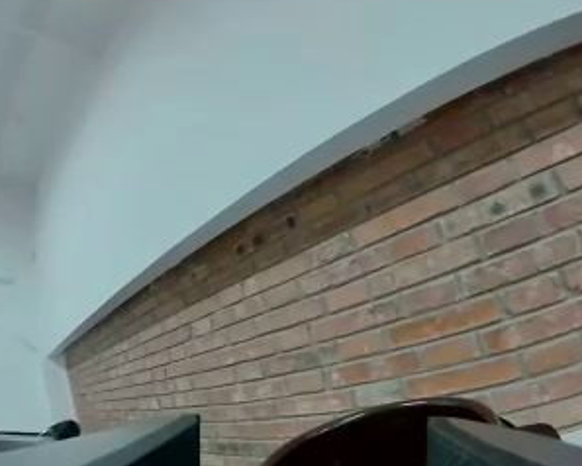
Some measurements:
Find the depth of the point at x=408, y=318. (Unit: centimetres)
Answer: In this image, the depth of the point at x=408, y=318 is roughly 56.1 centimetres.
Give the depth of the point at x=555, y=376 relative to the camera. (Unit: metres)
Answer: Relative to the camera, the point at x=555, y=376 sits at a depth of 0.376 metres.
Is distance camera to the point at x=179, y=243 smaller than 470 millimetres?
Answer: No
